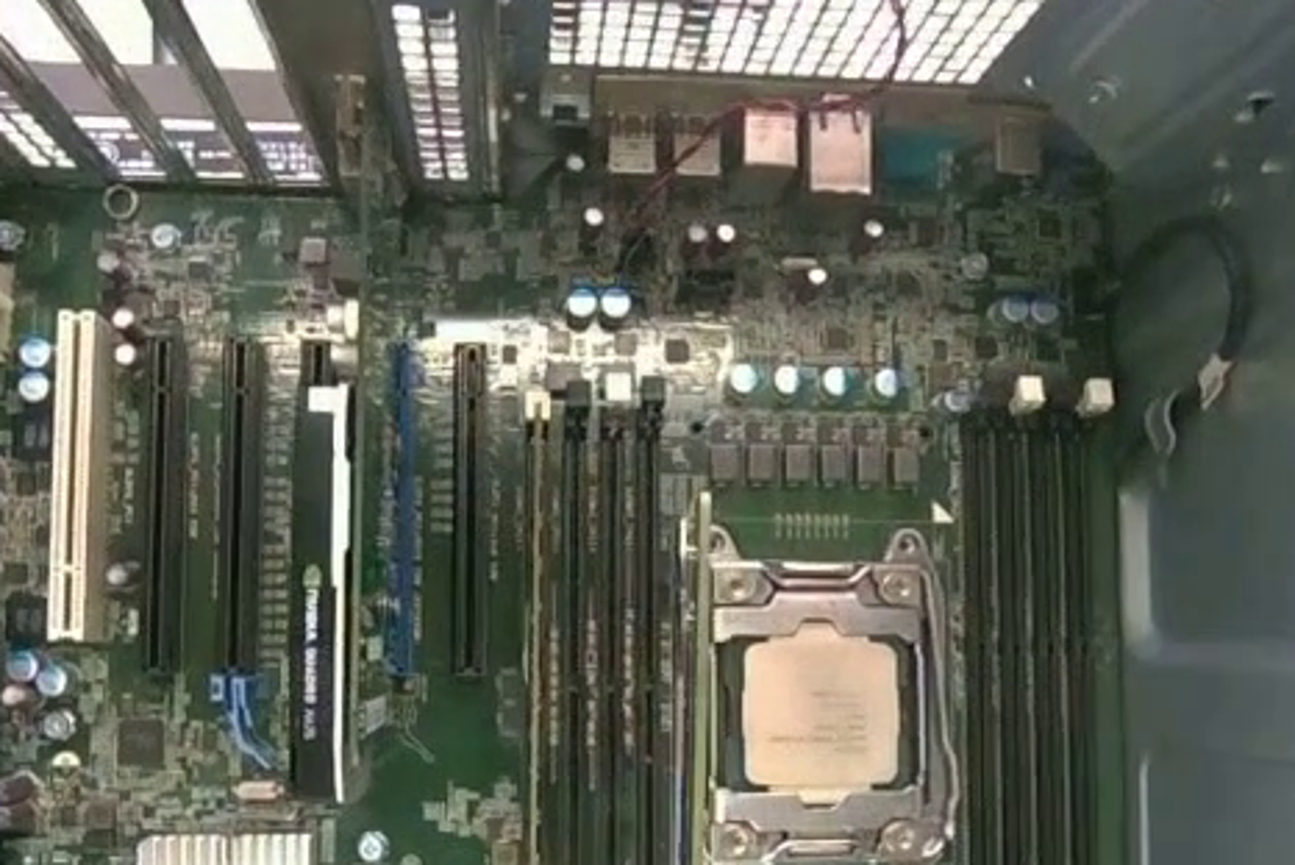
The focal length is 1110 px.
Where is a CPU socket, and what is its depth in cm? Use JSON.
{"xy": [837, 769], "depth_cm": 30.0}
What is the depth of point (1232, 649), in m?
0.273
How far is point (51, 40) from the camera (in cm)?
22.7
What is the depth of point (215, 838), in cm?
28.6
